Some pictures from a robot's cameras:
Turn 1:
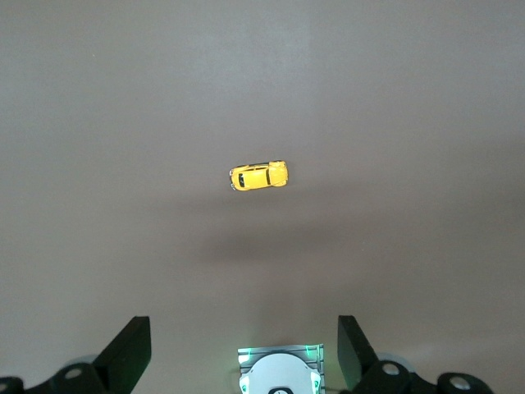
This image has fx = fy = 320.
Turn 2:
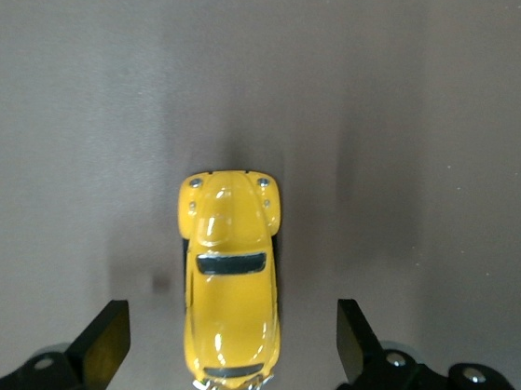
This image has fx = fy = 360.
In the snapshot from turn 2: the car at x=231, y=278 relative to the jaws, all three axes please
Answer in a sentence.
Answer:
Move 0.0 centimetres to the left, 1.8 centimetres up and 1.1 centimetres back.
